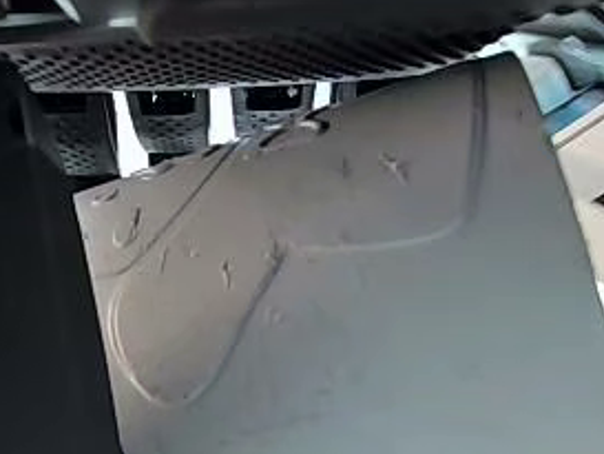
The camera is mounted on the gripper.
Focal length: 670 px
Input: How far back from the lens is the surface at <160, 399>?
Output: 8 cm
Input: Which of these two is further from the camera: the surface at <392, 244>, the surface at <100, 38>?
Output: The surface at <392, 244>
Input: how far is it the surface at <129, 204> to the surface at <509, 138>
Output: 5 cm
Input: Compute the depth of the surface at <129, 204> in camera coordinates.
Output: 9 cm
Input: How far is the surface at <474, 280> from the surface at <160, 399>?
Output: 4 cm
Input: Depth of the surface at <417, 229> from the viewer?
Output: 8 cm
Input: what's the real distance the surface at <100, 38> to the surface at <392, 244>
Output: 4 cm
